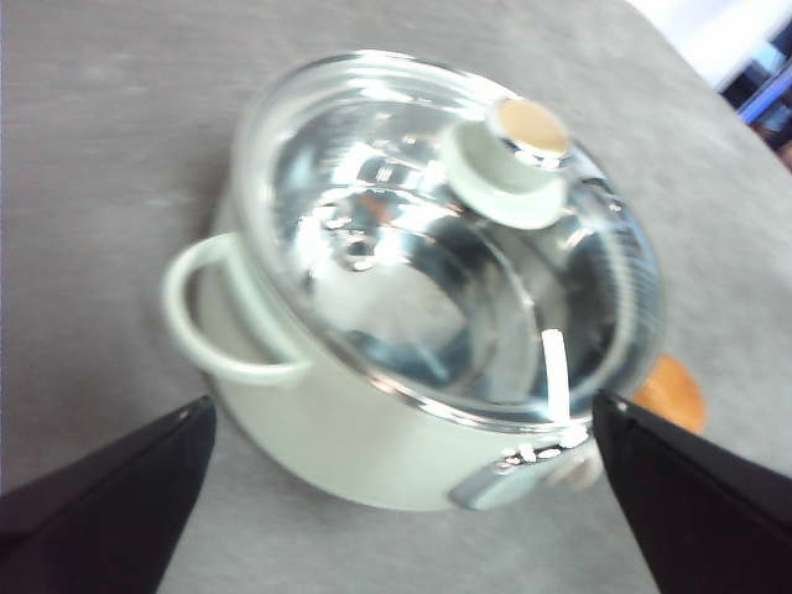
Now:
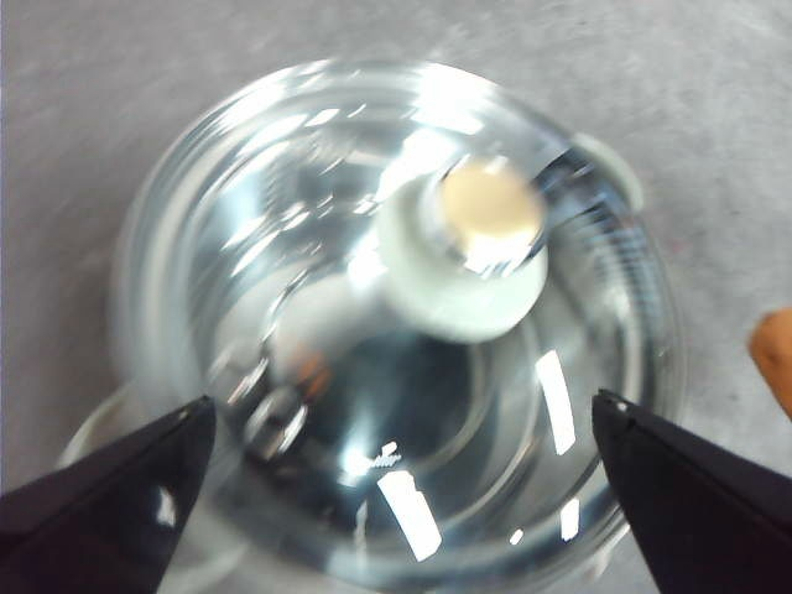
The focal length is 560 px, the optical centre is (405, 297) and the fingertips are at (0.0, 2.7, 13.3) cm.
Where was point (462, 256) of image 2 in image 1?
[516, 146]
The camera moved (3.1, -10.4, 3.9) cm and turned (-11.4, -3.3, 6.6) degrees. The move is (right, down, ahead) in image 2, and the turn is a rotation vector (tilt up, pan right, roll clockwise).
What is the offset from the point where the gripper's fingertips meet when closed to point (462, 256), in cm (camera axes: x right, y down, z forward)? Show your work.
Same point in image 1: (516, 146)
Lens distortion: small
Corrected for the turn = (516, 146) rotated by (11.4, 3.3, -6.6) degrees = (534, 0)
Shift in y = 0 − 256 = -256 px
Pixels from centre = 0 − 297 = -297 px
Depth = (focal length × move down − pixels from centre × move ahead) ÷ shift = (560 × (-10.4) − (-297) × 3.9) ÷ (-256) = (-5824 − (-1158.3)) ÷ (-256) = -4665.7 ÷ (-256) = 18.2 cm
Right of the camera = (x − centre x) × depth ÷ focal length = (462 − 405) × 18.2 ÷ 560 = 1.9 cm
Down from the camera = (y − centre y) × depth ÷ focal length = (256 − 297) × 18.2 ÷ 560 = -1.3 cm
Offset = (right, down, depth) − fingertips = (1.9, -1.3, 18.2) − (0.0, 2.7, 13.3) = (1.9, -4.0, 4.9) cm
Is that point where the fingertips would close? no
